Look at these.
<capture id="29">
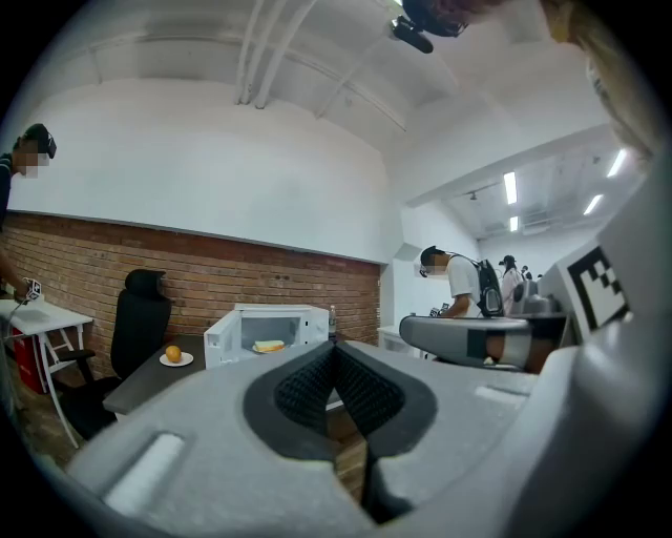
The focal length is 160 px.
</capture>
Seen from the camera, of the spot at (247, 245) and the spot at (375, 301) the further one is the spot at (375, 301).
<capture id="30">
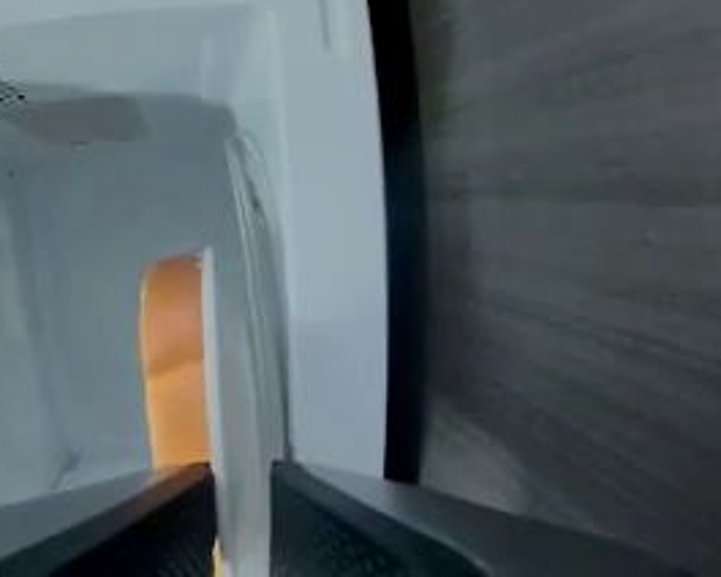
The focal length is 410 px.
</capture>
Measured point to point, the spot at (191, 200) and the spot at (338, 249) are 0.7 feet apart.
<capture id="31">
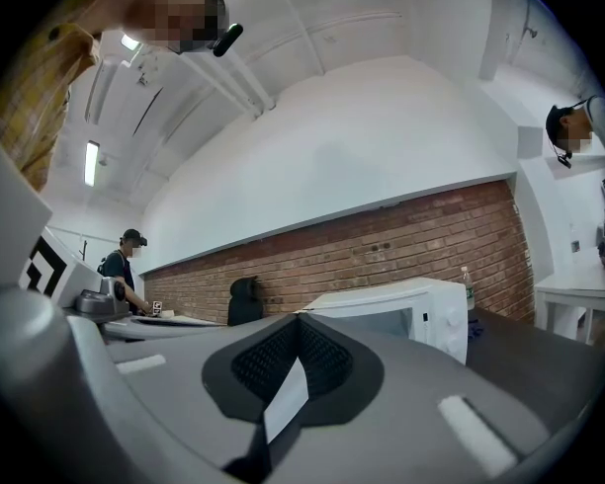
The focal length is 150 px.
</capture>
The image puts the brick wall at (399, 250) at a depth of 2.5 feet.
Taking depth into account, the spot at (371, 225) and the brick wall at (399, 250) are 0.7 feet apart.
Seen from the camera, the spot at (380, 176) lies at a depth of 2.4 feet.
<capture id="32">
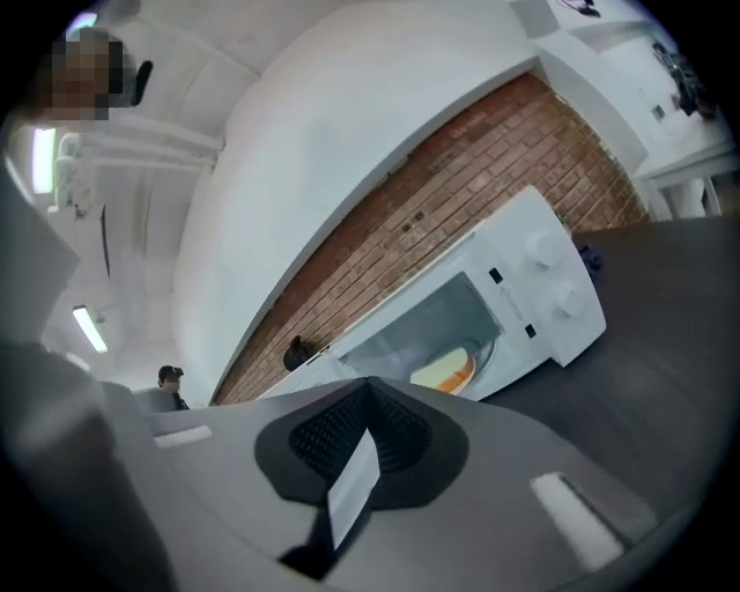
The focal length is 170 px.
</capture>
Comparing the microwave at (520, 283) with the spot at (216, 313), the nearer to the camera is the microwave at (520, 283).
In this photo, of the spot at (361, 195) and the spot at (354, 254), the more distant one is the spot at (354, 254).
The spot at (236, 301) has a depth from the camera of 3.5 feet.
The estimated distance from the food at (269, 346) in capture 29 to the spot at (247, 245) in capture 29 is 2.5 feet.
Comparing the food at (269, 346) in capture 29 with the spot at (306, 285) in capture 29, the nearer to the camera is the food at (269, 346) in capture 29.
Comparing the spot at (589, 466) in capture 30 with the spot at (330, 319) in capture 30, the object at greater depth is the spot at (330, 319) in capture 30.
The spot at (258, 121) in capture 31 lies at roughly 4.2 feet from the camera.
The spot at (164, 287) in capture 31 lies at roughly 5.9 feet from the camera.
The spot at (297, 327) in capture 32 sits 3.4 feet from the camera.
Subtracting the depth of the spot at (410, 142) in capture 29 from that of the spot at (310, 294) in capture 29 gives -1.1 feet.
